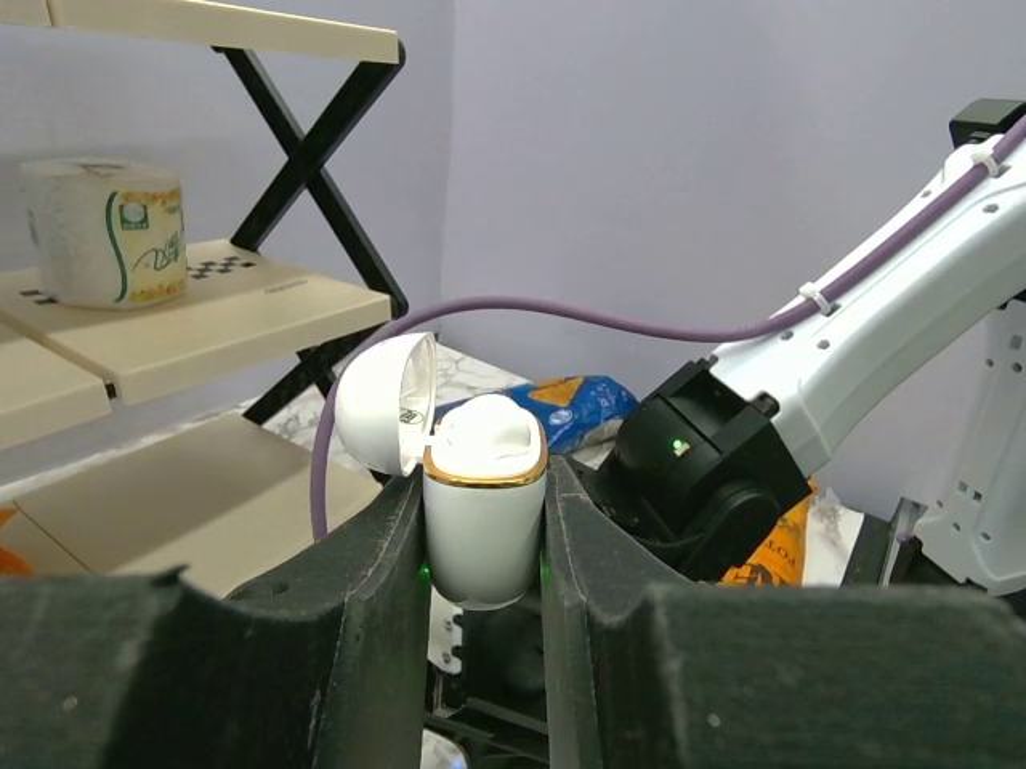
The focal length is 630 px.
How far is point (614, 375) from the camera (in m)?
0.934
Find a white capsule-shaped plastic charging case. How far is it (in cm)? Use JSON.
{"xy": [486, 452], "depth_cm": 10.8}
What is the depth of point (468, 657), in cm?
33.3
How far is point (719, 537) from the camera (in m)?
0.273
